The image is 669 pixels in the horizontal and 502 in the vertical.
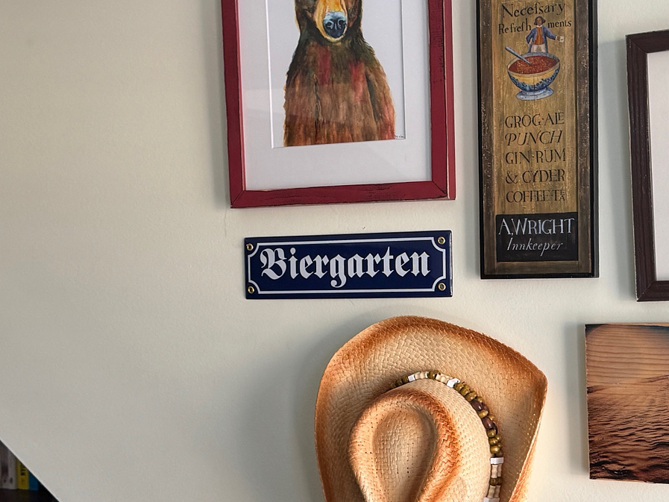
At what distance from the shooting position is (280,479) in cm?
171

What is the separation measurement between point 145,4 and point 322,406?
28.9 inches

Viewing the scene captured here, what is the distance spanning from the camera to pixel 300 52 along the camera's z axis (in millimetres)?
1675

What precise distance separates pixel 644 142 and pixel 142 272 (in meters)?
0.87

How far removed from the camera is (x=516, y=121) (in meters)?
1.51

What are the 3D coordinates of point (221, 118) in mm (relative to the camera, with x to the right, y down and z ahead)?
(-176, -210, 1758)

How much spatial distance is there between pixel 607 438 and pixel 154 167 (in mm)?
871

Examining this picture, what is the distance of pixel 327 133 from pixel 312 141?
3 centimetres

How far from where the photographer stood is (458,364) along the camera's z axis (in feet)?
5.05

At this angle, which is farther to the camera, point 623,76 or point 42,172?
point 42,172

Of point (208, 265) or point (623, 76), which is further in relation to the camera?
point (208, 265)

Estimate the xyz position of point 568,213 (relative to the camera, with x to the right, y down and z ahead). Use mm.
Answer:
(332, -53, 1474)

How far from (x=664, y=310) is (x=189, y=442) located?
83cm

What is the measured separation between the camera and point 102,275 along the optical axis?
187cm

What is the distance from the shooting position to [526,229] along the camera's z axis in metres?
1.50

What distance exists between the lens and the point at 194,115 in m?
1.78

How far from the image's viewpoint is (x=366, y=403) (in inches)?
62.9

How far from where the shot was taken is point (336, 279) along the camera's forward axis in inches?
65.2

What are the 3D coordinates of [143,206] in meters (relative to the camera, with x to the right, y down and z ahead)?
(-0.31, -0.07, 1.83)

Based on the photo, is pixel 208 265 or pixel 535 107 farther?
pixel 208 265

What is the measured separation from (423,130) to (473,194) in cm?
12
